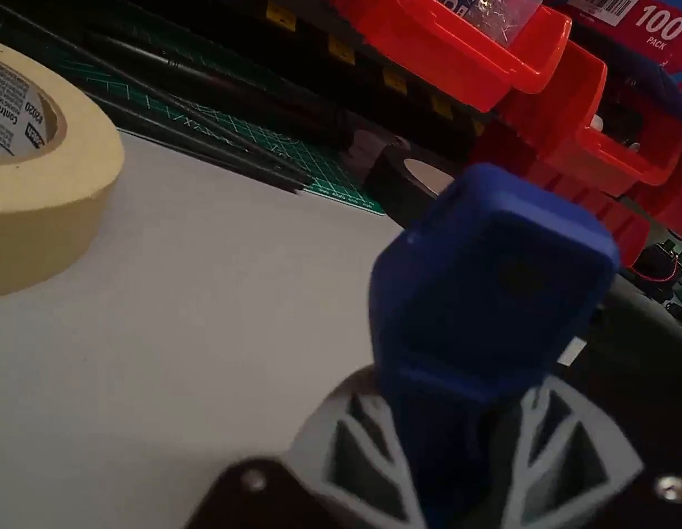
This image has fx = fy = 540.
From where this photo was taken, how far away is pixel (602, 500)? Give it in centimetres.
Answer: 6.4 centimetres
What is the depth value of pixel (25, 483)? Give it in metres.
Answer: 0.099 metres
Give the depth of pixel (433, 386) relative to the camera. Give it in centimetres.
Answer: 9.0 centimetres
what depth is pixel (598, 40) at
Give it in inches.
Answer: 12.5 inches
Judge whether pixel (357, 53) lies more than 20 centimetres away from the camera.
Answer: yes
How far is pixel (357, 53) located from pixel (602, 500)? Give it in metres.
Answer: 0.515 metres
